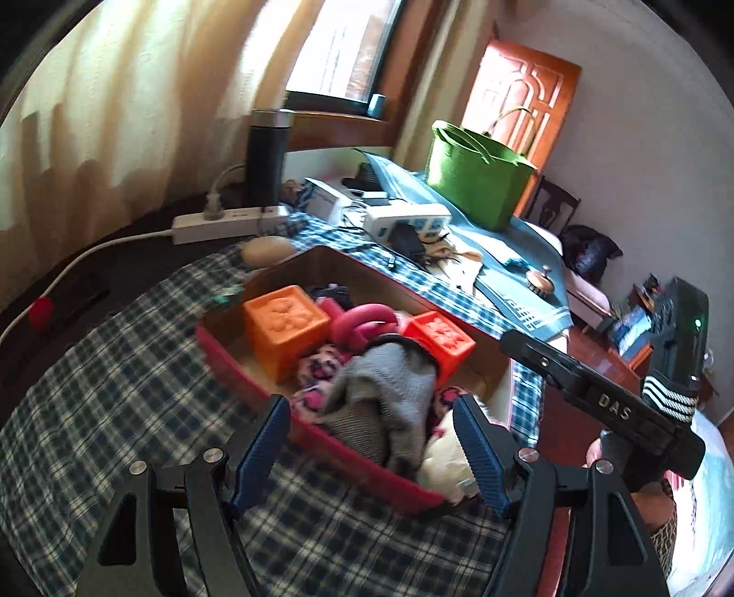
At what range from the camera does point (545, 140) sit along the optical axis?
138.3cm

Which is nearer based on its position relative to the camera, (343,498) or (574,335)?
(343,498)

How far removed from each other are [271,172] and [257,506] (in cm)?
44.4

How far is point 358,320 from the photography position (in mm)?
230

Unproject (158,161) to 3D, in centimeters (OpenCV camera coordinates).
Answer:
(-32.7, -24.8, 28.6)

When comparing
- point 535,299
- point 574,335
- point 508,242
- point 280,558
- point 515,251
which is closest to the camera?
point 280,558

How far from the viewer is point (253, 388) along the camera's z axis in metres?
0.17

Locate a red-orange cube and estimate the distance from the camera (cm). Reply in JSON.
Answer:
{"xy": [441, 340], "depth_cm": 24.2}

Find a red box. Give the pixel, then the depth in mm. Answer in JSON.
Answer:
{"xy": [243, 372], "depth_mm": 172}

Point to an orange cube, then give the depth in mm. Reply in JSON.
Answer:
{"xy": [285, 324], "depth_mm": 216}

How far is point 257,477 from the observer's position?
73 mm

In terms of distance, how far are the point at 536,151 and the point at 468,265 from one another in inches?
68.32

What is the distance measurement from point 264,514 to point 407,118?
4.319 feet

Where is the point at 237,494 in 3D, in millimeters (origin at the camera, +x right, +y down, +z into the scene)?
(-36, 46, 59)

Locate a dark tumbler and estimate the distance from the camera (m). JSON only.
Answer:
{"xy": [269, 156], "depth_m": 0.365}

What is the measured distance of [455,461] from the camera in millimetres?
143

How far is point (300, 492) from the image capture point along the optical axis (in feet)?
0.58

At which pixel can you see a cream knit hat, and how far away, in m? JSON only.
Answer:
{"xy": [445, 459], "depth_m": 0.146}

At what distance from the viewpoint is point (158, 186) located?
1.067 ft

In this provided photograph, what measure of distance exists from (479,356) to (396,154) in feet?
3.69

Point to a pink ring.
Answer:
(361, 318)

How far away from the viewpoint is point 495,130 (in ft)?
5.35

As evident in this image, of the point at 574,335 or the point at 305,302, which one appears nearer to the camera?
the point at 305,302
